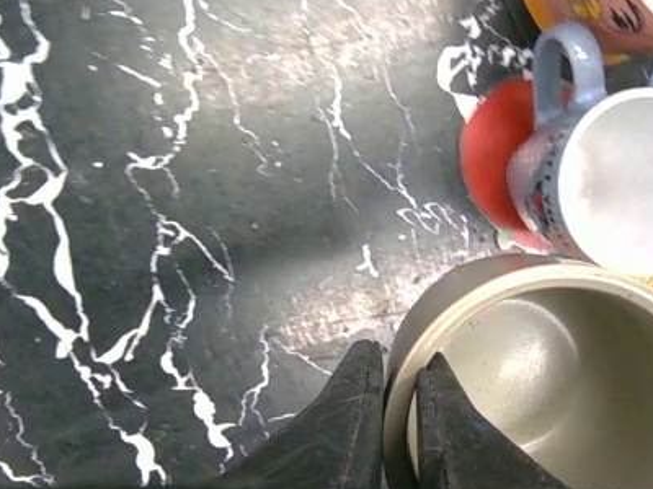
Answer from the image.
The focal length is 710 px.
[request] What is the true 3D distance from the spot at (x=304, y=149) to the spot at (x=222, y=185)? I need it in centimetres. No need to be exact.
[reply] around 4 centimeters
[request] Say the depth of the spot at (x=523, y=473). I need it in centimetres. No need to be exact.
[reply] around 8 centimeters
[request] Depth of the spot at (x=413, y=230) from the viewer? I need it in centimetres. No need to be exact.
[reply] around 33 centimeters
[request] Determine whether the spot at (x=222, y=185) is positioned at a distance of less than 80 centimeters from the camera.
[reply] yes
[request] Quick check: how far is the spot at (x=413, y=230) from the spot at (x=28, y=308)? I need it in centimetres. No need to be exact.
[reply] around 17 centimeters
